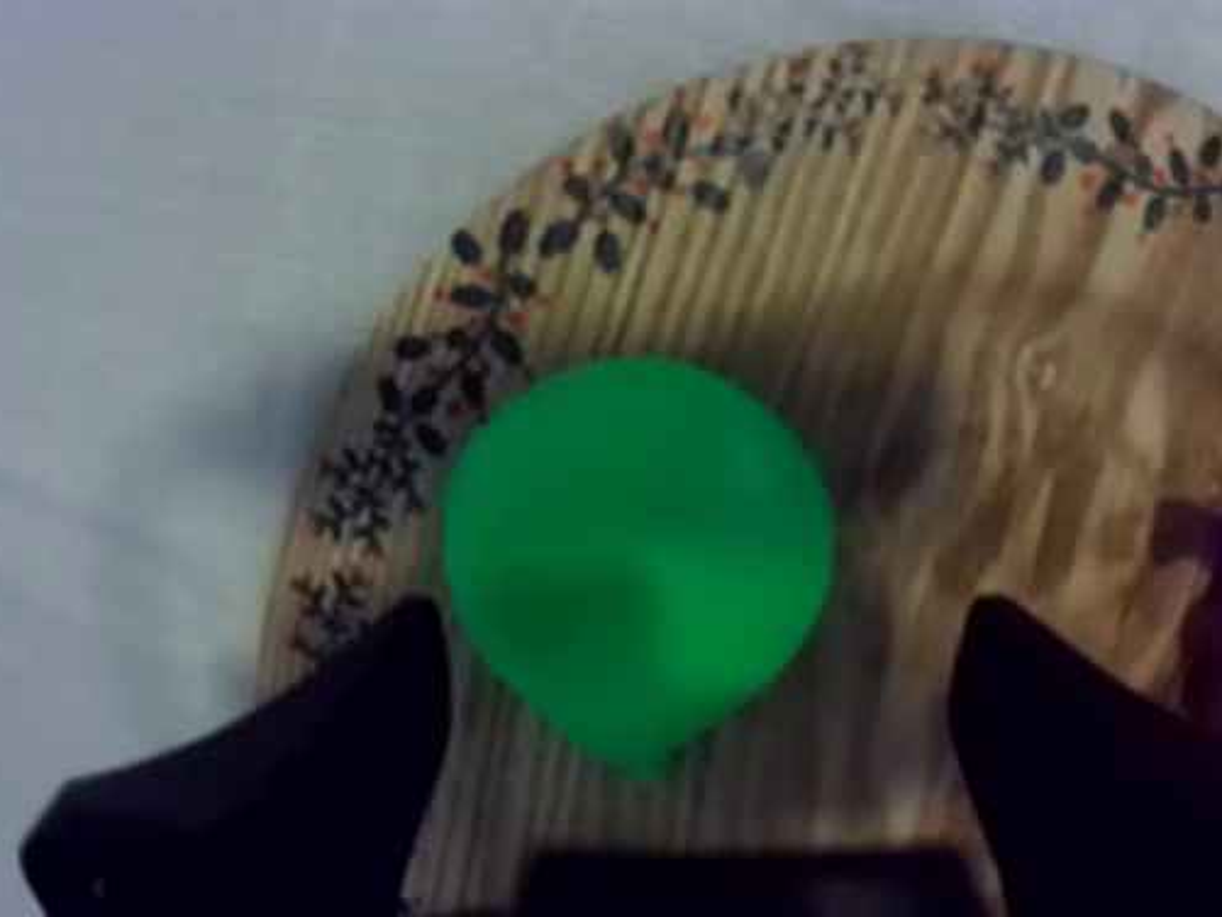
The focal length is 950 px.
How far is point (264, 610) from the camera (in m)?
0.22
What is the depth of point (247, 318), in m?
0.21
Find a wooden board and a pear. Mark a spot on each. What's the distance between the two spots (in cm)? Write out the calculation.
Wooden board: pixel (1040, 318), depth ≈ 20.2 cm
Pear: pixel (635, 549), depth ≈ 15.0 cm
Offset in the image plane ≈ 10.0 cm
Depth offset = 20.2 − 15.0 = 5.2 cm
Straight-line distance = √(offset in the image plane² + depth offset²) = √(10.0² + 5.2²) = 11.3 cm
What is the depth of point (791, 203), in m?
0.20
